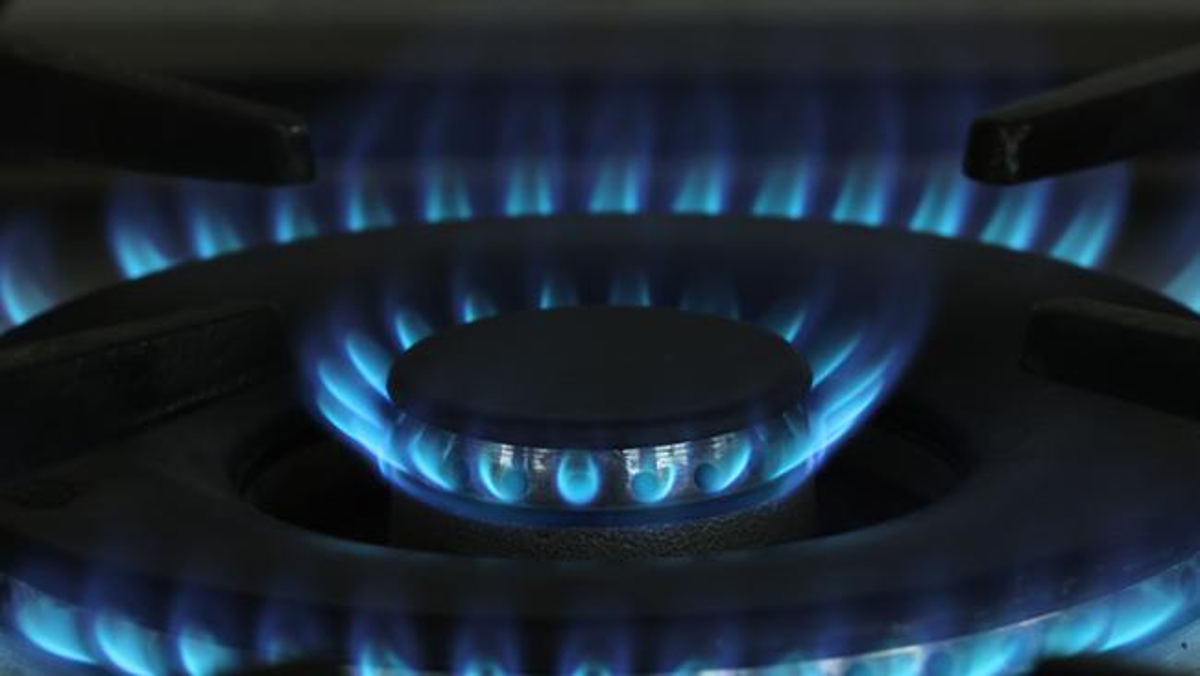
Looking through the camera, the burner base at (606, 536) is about 251 mm away.
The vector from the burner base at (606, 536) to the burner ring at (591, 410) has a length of 13 mm.
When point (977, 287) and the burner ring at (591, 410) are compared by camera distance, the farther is point (977, 287).
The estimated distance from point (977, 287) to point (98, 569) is 124 mm.
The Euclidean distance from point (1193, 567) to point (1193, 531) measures 4 mm.
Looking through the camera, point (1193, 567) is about 235 mm away.
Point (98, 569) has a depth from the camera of 226 mm.
